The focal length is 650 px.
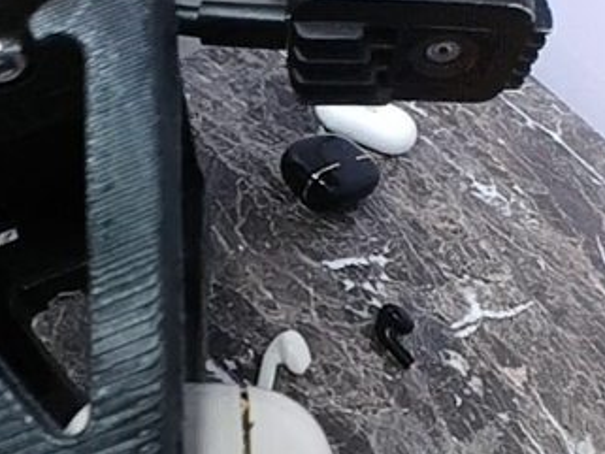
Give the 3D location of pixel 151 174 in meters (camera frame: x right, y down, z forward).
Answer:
(-0.019, -0.007, 0.079)

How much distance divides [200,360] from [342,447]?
0.14 meters

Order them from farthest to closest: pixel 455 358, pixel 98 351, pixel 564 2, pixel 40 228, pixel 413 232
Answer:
pixel 564 2 > pixel 413 232 > pixel 455 358 > pixel 40 228 > pixel 98 351

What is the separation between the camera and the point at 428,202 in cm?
38.7

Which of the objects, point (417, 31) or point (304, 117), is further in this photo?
point (304, 117)

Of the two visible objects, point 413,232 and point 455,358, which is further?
point 413,232

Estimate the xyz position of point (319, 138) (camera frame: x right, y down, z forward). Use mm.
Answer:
(10, -49, 359)

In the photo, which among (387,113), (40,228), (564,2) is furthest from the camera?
(564,2)

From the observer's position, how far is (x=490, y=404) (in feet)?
0.93

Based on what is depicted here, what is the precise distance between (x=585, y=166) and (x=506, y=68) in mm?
434

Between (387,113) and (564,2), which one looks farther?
(564,2)

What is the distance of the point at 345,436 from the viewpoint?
9.69 inches

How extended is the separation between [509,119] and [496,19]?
17.17 inches

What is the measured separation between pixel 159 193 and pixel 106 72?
0.02 meters

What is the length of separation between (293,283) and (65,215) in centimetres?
19.5

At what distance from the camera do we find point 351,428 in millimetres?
250

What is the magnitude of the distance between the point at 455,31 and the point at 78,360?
0.18m

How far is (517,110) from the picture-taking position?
21.59 inches

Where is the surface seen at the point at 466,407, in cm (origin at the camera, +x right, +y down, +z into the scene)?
(7.6, 7.9, 27.9)

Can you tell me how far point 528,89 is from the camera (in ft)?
1.98

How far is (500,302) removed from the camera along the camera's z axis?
34.2 centimetres

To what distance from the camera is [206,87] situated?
403 millimetres

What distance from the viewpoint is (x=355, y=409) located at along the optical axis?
10.13 inches
